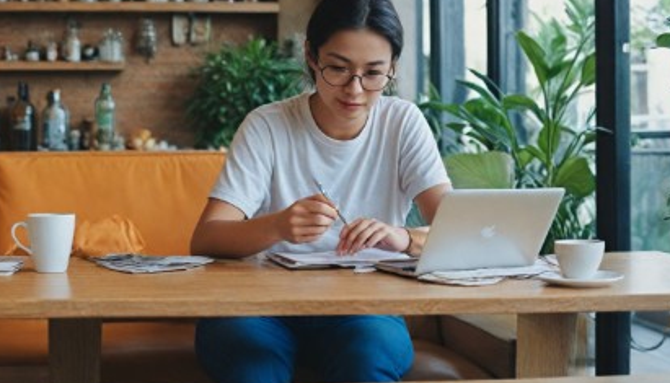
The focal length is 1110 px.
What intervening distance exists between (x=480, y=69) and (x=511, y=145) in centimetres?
135

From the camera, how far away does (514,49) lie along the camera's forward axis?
4374 mm

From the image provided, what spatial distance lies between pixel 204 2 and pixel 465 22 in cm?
209

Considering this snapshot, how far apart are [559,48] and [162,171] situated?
1248 mm

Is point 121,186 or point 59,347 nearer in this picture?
point 59,347

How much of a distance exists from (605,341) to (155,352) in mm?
1307

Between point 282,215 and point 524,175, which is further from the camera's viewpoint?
point 524,175

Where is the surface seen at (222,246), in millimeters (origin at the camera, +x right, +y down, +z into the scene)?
(-222, 109, 2185)

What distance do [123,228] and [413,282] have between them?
2.63 ft

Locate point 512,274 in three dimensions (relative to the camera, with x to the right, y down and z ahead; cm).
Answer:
(30, 14, 193)

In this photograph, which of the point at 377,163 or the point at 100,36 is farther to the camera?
the point at 100,36

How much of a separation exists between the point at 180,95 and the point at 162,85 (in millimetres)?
127

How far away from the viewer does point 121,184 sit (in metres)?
3.10

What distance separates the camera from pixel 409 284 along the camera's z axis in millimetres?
1840

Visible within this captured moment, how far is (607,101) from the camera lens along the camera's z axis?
10.4 feet

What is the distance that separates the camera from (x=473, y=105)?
3.51m

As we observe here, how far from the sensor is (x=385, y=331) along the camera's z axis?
2.13 metres

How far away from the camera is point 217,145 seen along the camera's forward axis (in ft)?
21.0

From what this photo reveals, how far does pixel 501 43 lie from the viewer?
4.42 meters

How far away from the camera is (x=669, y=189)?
11.7 feet

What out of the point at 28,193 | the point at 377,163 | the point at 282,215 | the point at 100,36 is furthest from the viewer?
the point at 100,36

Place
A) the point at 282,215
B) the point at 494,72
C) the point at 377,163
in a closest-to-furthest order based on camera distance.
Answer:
the point at 282,215 < the point at 377,163 < the point at 494,72

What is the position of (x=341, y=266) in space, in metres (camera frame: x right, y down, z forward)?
(0.01, 0.14, 2.05)
